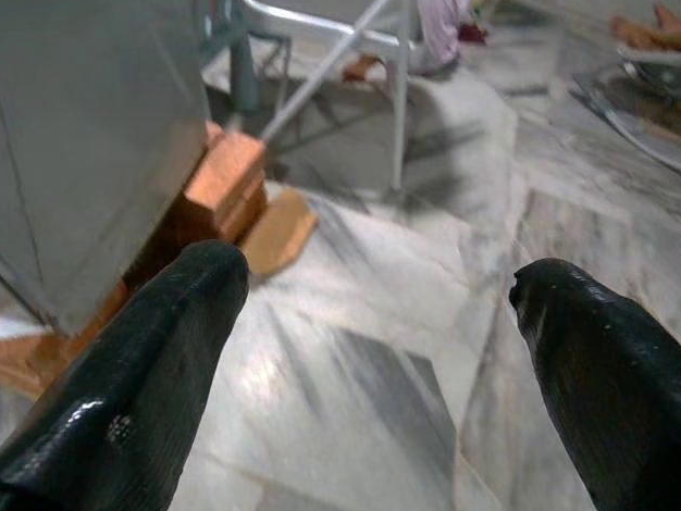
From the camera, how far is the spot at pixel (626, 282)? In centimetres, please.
108 centimeters
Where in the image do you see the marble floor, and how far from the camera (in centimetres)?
(404, 354), 89 centimeters
